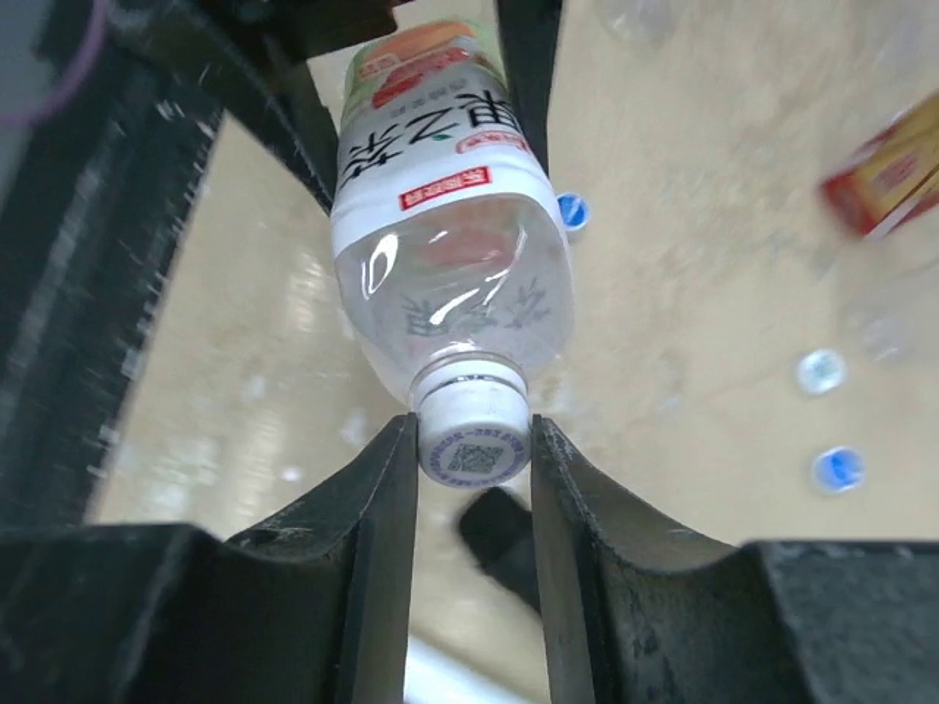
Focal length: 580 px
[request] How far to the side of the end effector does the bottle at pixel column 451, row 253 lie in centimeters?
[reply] left by 0.7
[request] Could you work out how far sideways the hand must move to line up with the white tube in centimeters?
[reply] left by 0.4
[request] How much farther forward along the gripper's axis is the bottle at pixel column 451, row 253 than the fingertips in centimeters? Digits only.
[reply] 4.3
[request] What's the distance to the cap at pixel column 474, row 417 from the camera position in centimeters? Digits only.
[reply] 14.0
